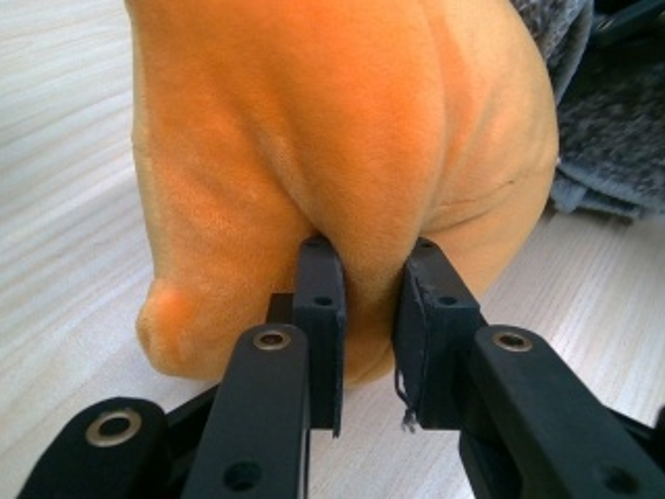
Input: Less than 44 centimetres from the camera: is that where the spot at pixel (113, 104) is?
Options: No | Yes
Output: Yes
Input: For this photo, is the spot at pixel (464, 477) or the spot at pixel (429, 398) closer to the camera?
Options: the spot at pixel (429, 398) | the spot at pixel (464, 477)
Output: the spot at pixel (429, 398)
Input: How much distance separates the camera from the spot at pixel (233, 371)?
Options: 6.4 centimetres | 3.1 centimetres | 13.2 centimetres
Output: 6.4 centimetres
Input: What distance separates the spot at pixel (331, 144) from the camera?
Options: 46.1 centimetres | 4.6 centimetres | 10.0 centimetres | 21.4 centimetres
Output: 10.0 centimetres
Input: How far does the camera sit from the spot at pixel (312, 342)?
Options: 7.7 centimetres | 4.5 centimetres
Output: 7.7 centimetres
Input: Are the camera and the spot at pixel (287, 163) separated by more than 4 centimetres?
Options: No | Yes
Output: Yes
